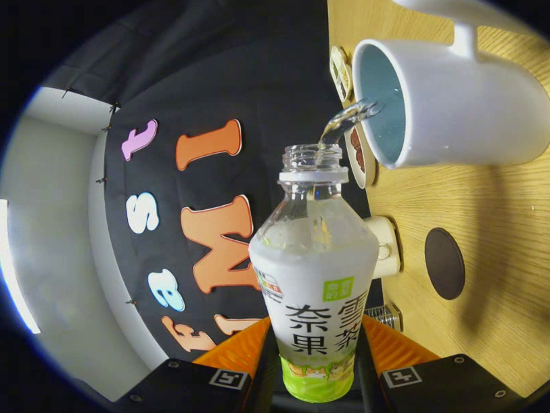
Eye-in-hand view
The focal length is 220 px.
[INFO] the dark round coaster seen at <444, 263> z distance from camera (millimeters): 196
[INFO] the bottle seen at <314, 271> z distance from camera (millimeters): 77
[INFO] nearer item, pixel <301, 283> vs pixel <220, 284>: pixel <301, 283>
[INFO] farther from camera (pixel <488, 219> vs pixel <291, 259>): pixel <488, 219>
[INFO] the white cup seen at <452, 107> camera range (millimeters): 51
